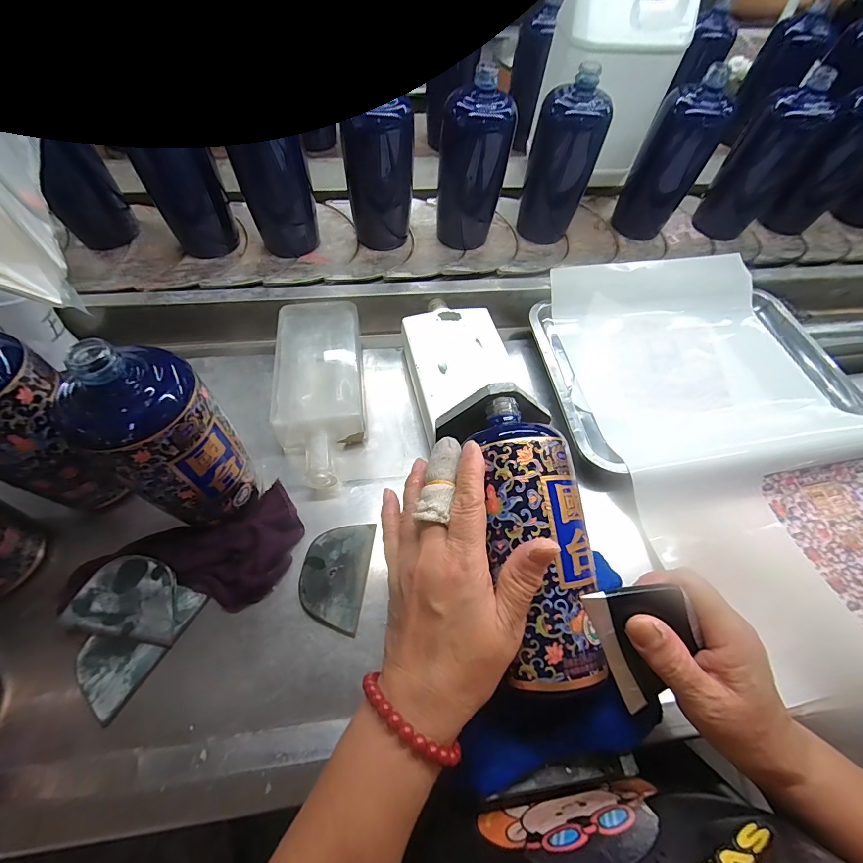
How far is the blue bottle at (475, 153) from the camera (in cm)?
50.5
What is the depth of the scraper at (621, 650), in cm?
24.3
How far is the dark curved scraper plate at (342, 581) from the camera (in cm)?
34.8
